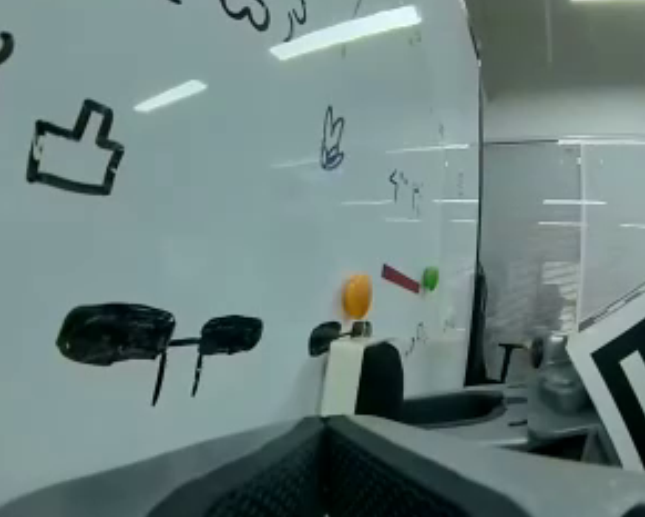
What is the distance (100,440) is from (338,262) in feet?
0.479

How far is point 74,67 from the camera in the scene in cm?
7.0

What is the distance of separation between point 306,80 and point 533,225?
283.4 centimetres

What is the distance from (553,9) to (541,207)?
64.13 inches

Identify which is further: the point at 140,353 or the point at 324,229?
the point at 324,229

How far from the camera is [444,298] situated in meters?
0.458

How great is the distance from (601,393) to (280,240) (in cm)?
14.4

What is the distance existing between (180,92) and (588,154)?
3204mm

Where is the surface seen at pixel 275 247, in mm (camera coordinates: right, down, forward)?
(-21, -5, 148)

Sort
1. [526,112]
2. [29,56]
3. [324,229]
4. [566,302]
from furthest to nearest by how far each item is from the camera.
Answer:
[526,112] → [566,302] → [324,229] → [29,56]

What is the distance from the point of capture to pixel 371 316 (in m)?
0.243

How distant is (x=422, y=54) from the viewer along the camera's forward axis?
1.073ft

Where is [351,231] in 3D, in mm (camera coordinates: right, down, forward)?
(18, -17, 207)

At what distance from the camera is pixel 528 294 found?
2.379m

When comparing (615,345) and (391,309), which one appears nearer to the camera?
(615,345)

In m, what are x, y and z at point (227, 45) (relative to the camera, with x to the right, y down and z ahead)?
(-0.037, -0.082, 0.114)

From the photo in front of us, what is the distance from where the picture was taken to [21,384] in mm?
65

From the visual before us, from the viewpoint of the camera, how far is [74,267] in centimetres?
7.7

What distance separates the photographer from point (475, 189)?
0.685 meters

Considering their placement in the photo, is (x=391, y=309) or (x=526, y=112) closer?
(x=391, y=309)

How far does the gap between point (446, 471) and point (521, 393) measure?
0.449 feet

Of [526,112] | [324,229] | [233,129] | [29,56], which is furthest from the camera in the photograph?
[526,112]

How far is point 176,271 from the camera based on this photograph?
106 millimetres
